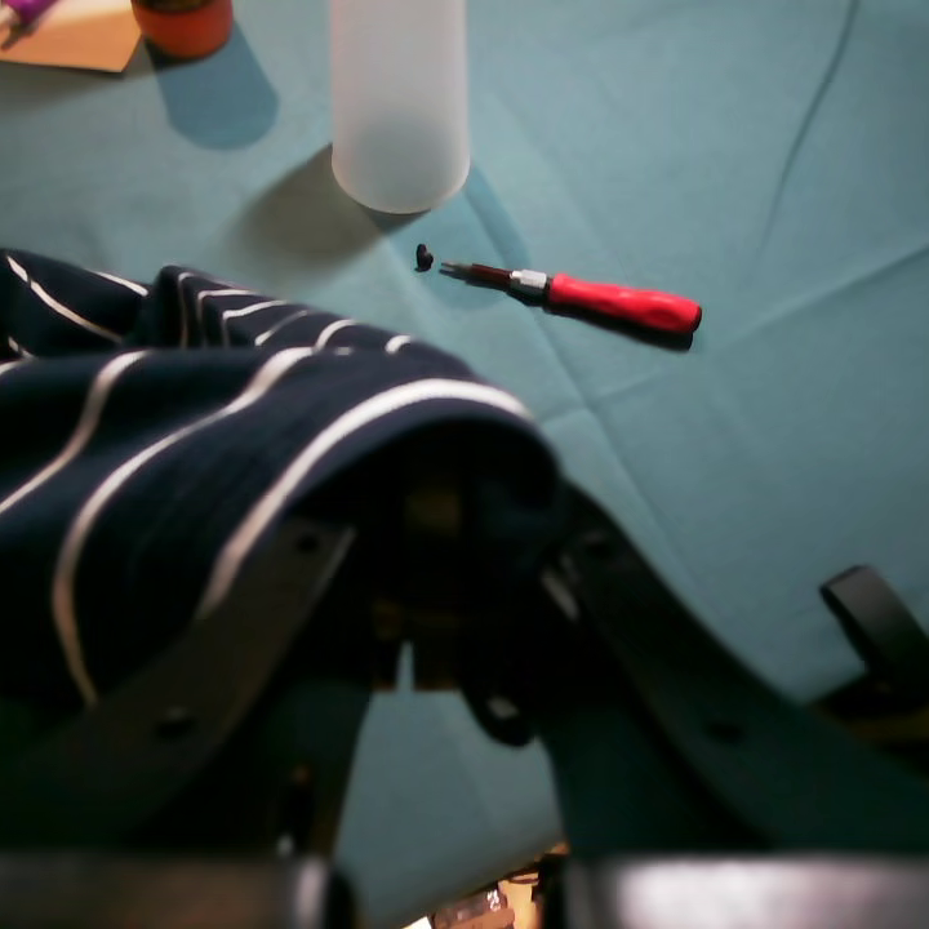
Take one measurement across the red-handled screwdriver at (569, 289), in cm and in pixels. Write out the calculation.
True span ≈ 14.0 cm
Edges: (451, 262), (699, 320)
Span in the image = sqrt((699 - 451)^2 + (320 - 262)^2) = 255 px
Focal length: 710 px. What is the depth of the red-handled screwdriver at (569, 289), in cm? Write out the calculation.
Depth = focal length * true span / span in the image = 710 * 14.0 / 255 = 39.0 cm
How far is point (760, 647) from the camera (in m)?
0.321
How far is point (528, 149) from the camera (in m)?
0.440
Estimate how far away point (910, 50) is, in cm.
48.0
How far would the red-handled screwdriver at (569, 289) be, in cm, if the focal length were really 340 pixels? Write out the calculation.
Depth = focal length * true span / span in the image = 340 * 14.0 / 255 = 18.7 cm
